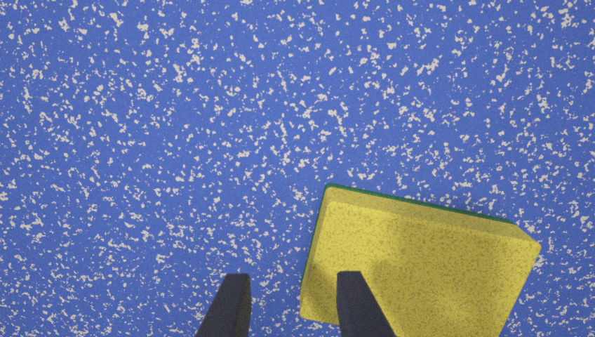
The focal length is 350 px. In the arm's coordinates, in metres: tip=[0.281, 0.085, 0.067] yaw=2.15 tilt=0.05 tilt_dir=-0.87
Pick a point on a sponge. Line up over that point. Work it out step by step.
Sponge: at (417, 262)
Where the gripper would land: (299, 183)
Offset right in the image ≈ 0.059 m
Offset up in the image ≈ -0.032 m
Image right, in the arm's axes = (cos(yaw), sin(yaw)) = (cos(2.15), sin(2.15)) = (-0.547, 0.837)
Image up, in the arm's axes = (-sin(yaw), cos(yaw)) = (-0.837, -0.547)
Move = offset right · image right + offset up · image up = 0.059 · (-0.547, 0.837) + (-0.032) · (-0.837, -0.547) = (-0.005, 0.067) m
Goal = tip + move = (0.281, 0.085) + (-0.005, 0.067) = (0.276, 0.152) m
Distance to move = √((-0.005)² + 0.067²) = 0.067 m
Lined up before moving (within 0.02 m)? 0.067 ≥ 0.02, so no
